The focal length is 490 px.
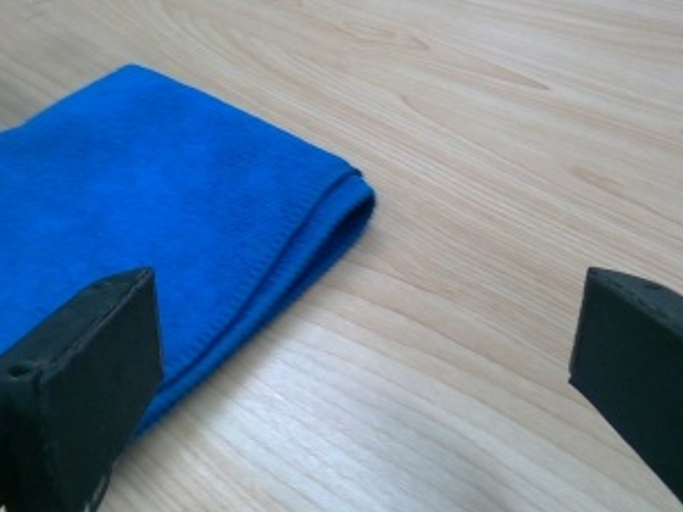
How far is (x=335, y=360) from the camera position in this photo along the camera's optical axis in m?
0.161

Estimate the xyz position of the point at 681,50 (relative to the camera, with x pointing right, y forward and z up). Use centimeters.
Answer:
(18.8, 27.5, 11.4)

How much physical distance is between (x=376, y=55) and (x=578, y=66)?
110mm

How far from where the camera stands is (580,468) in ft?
0.453

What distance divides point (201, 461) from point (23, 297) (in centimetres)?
8.2

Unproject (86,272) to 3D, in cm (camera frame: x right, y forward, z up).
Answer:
(-8.9, 16.6, -0.6)

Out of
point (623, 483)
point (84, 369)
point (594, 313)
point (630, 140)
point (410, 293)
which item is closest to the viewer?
point (84, 369)

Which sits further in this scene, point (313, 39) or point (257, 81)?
point (313, 39)

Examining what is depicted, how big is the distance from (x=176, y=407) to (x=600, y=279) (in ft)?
0.412

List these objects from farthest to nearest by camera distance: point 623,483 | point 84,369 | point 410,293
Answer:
1. point 410,293
2. point 623,483
3. point 84,369

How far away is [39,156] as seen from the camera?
7.72 inches

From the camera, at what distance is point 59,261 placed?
16.8 cm

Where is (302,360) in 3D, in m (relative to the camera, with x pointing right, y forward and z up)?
(-0.013, 0.161, -0.035)

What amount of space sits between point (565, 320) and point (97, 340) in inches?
5.88

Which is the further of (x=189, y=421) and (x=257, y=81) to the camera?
(x=257, y=81)

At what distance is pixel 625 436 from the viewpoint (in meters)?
0.083

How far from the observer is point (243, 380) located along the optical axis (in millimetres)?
157

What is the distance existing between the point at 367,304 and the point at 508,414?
0.189 ft

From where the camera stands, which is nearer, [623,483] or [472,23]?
[623,483]

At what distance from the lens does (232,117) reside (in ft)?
0.677

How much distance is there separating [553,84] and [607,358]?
21.3 centimetres

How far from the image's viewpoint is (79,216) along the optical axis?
7.20 inches

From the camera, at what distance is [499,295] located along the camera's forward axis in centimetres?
17.5
